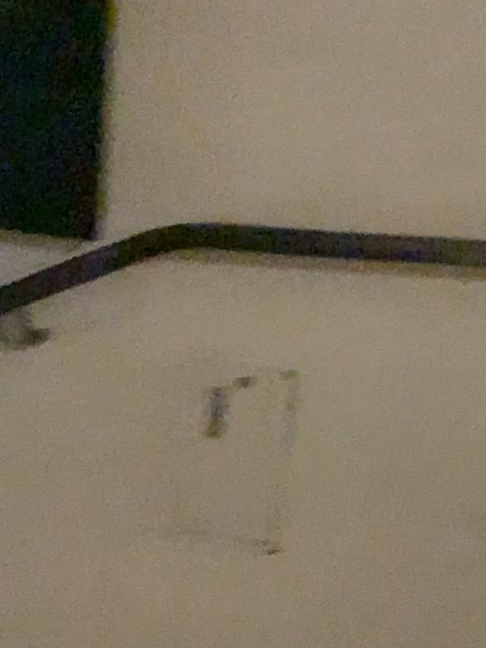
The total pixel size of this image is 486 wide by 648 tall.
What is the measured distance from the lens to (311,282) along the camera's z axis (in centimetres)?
173

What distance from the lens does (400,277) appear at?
1.72 m

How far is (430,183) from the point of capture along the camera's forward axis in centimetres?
168

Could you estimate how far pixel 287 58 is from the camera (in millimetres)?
1643

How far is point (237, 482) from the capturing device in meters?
1.84

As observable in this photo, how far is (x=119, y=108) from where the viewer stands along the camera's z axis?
5.36 feet

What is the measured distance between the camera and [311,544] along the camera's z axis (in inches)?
73.2

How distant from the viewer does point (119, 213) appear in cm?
170
